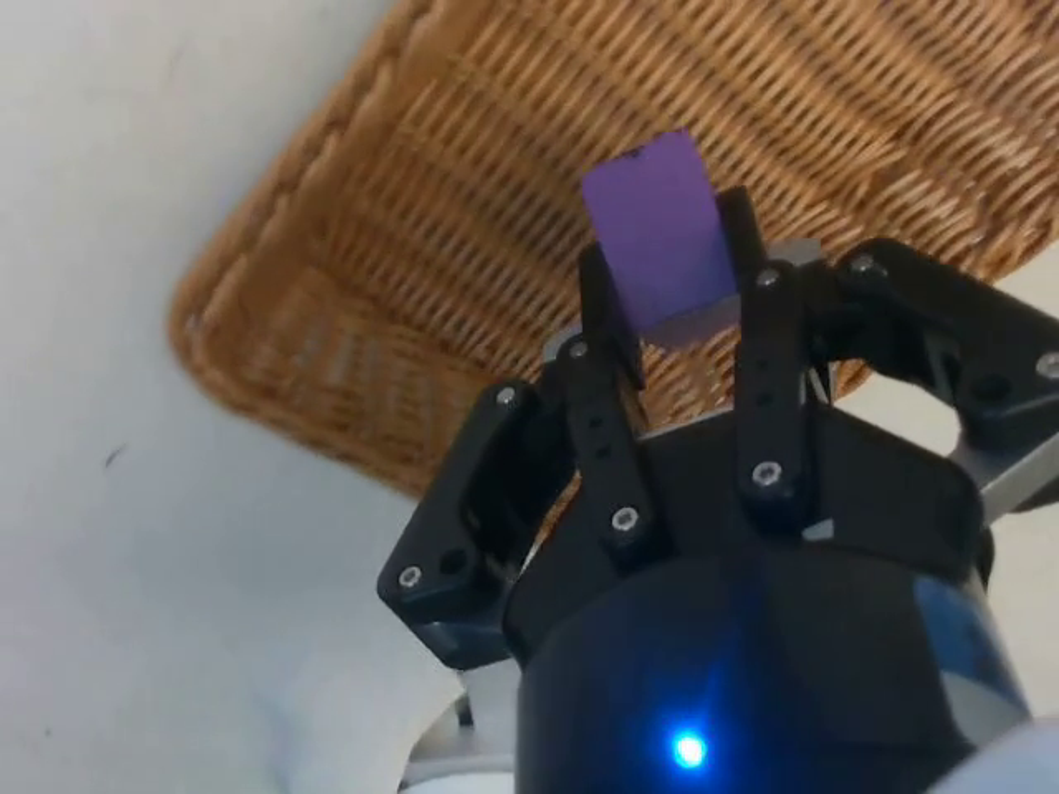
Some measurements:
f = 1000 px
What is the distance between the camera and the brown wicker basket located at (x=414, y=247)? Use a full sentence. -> The brown wicker basket located at (x=414, y=247) appears at a camera distance of 34.4cm.
